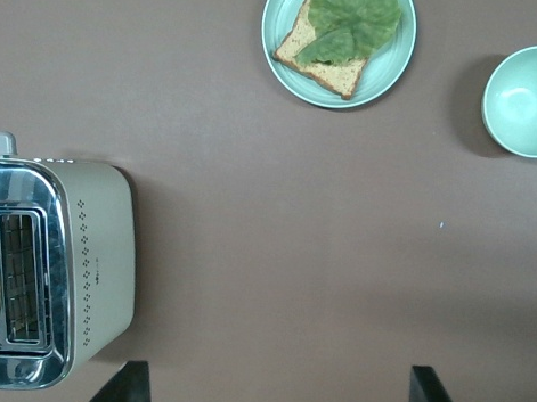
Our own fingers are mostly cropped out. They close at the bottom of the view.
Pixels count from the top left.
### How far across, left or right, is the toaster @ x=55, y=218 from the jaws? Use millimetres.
255 millimetres left

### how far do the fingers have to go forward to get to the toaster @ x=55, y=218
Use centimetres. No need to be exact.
30 centimetres

